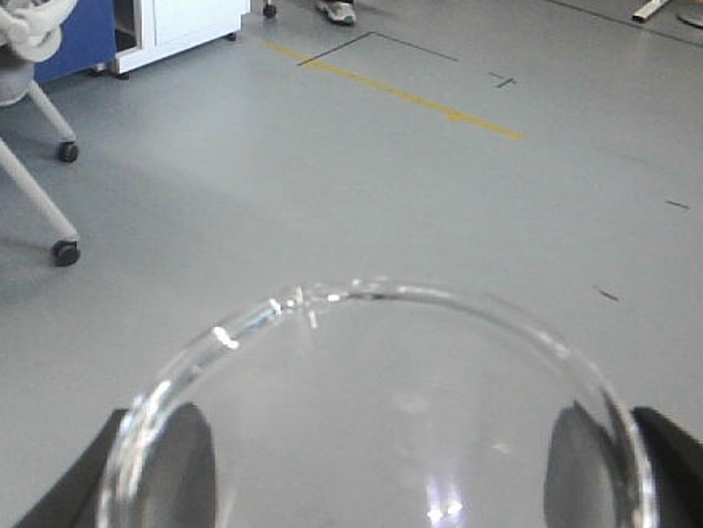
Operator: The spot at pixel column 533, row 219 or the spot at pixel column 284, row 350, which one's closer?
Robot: the spot at pixel column 284, row 350
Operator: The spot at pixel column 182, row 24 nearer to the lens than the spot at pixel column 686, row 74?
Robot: yep
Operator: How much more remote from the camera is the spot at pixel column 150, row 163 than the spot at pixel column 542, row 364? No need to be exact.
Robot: 2.2m
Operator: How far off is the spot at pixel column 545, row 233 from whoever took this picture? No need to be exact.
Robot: 2.2m
